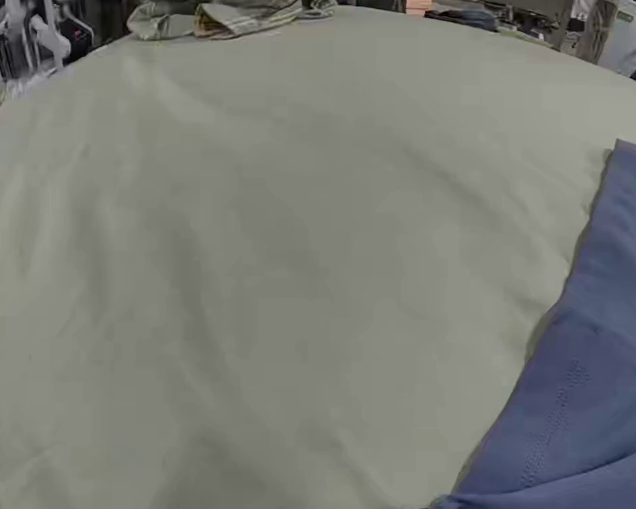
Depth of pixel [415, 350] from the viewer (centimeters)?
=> Approx. 13.3 cm.
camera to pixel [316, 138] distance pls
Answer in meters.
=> Approx. 0.251 m.
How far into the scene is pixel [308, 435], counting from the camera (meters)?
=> Approx. 0.116 m.
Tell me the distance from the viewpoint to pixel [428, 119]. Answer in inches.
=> Approx. 10.8 in.
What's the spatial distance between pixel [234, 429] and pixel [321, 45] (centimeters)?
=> Approx. 46.8 cm.
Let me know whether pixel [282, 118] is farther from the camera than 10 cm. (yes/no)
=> Yes.
